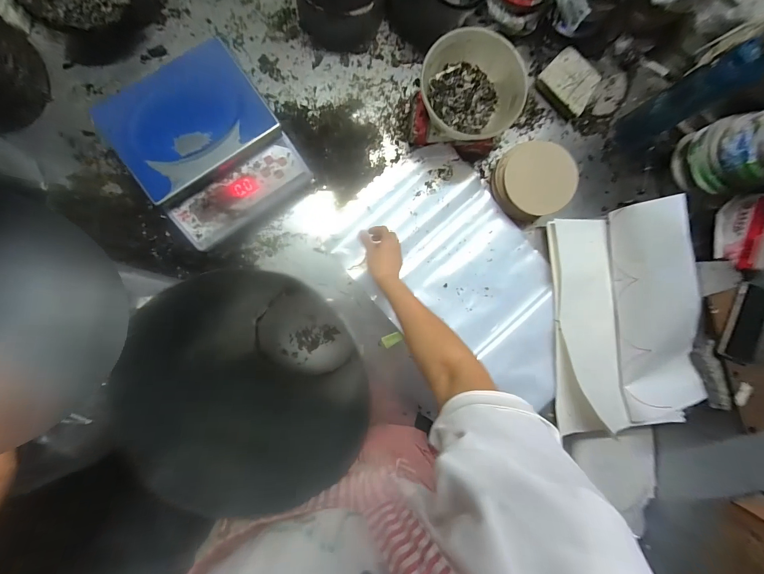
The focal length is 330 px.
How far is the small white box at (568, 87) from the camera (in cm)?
77.9
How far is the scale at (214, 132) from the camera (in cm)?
65.5
